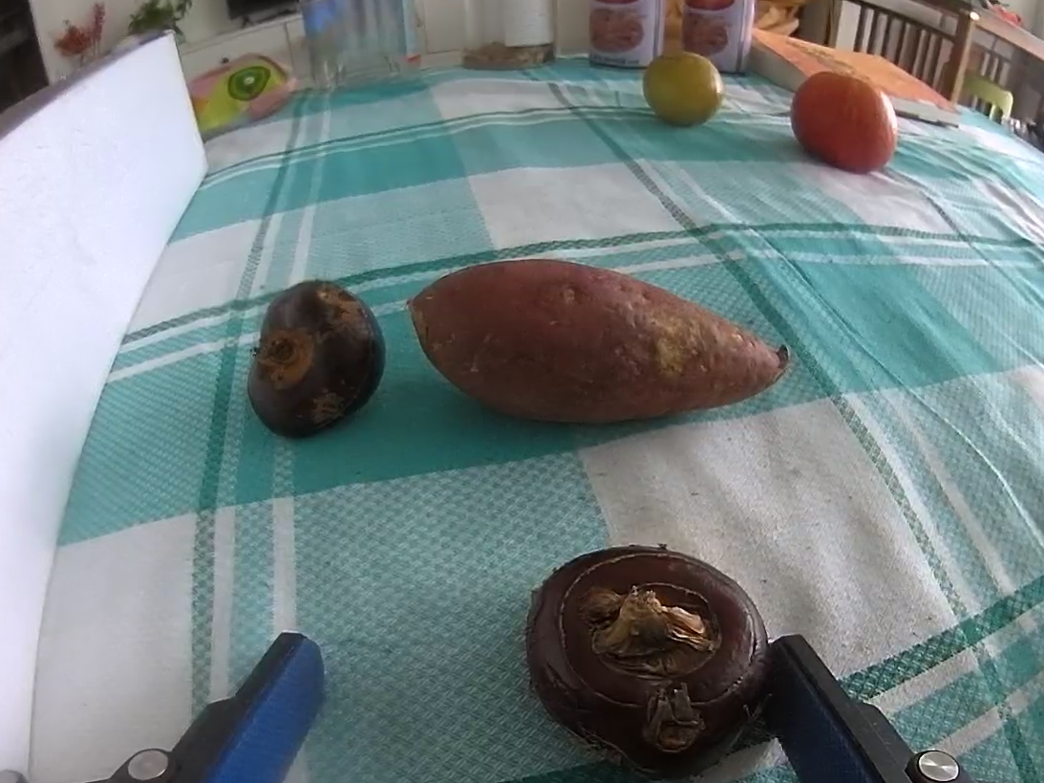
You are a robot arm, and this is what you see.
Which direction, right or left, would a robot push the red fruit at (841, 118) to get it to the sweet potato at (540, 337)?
left
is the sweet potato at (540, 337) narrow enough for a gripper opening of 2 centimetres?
no
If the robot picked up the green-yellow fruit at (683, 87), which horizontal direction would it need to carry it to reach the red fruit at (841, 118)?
right
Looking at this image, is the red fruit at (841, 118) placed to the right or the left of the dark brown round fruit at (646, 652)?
right
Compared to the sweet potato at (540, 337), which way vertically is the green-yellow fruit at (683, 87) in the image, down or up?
up
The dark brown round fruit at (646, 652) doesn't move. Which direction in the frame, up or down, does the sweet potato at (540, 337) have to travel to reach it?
down
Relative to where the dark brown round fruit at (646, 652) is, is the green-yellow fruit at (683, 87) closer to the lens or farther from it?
farther
